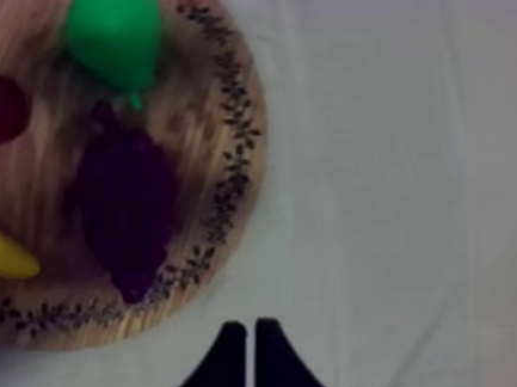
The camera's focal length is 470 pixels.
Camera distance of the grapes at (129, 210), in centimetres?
About 27.1cm.

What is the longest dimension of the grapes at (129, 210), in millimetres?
About 89mm.

